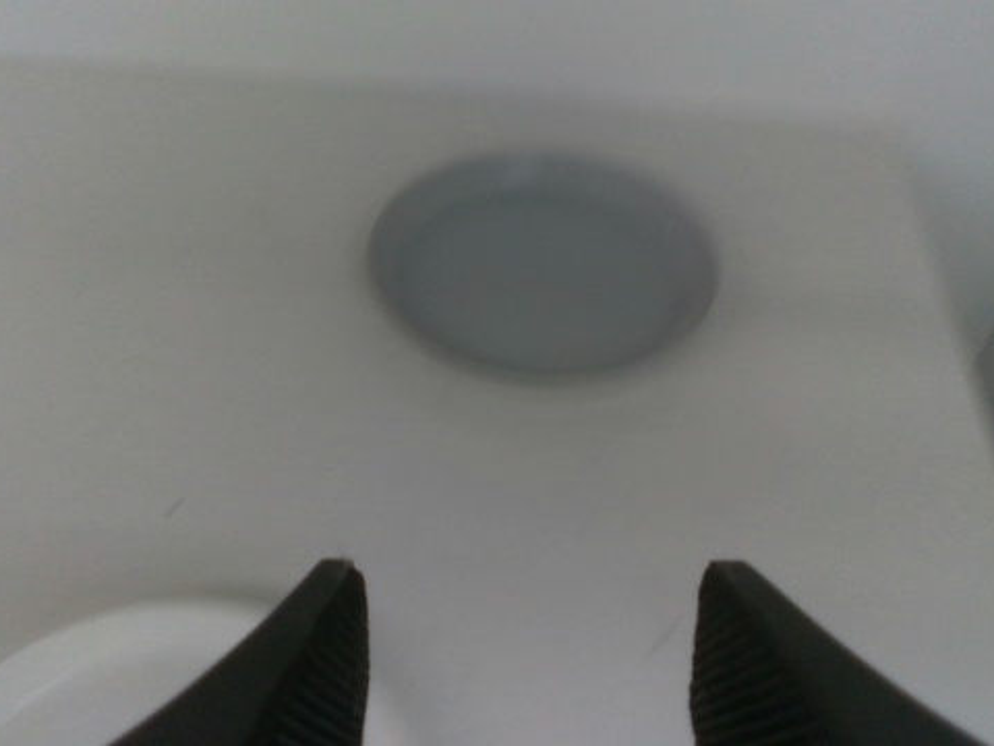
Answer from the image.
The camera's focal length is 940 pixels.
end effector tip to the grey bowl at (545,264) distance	0.39 m
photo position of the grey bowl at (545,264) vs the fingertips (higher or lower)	higher
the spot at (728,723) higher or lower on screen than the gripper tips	lower
